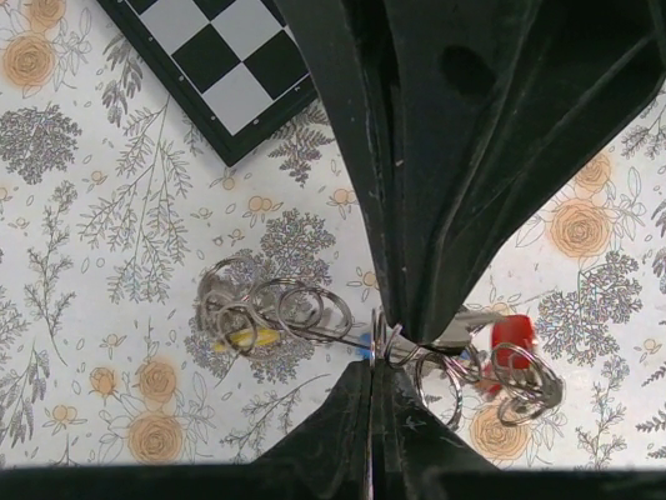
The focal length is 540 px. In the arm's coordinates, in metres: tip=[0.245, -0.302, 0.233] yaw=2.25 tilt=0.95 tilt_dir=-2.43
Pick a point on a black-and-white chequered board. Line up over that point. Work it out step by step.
Black-and-white chequered board: pixel (214, 44)
Where the gripper would land: (398, 359)
Error right in the image ≈ -0.124 m
Error up in the image ≈ 0.211 m
Image right, in the arm's axes = (cos(yaw), sin(yaw)) = (cos(2.25), sin(2.25)) = (-0.628, 0.778)
Image up, in the arm's axes = (-sin(yaw), cos(yaw)) = (-0.778, -0.628)
Move = error right × image right + error up × image up = -0.124 × (-0.628, 0.778) + 0.211 × (-0.778, -0.628) = (-0.086, -0.229) m
Target = tip + move = (0.245, -0.302) + (-0.086, -0.229) = (0.159, -0.531) m
Length of the move = √((-0.086)² + (-0.229)²) = 0.245 m
Already lined up (within 0.02 m)? 0.245 ≥ 0.02, so no
